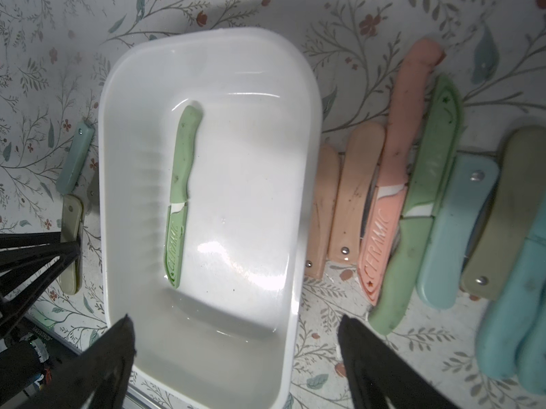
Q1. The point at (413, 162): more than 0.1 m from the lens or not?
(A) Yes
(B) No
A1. (A)

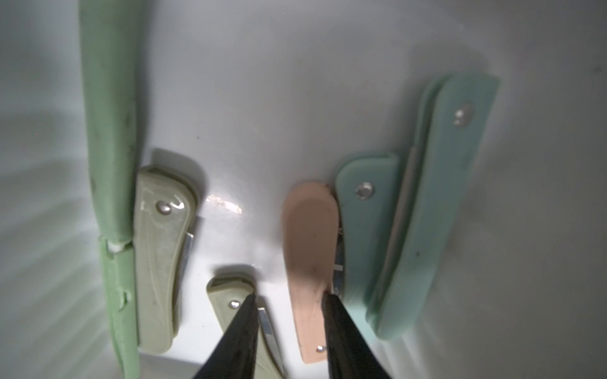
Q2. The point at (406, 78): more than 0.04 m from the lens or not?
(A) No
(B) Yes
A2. (B)

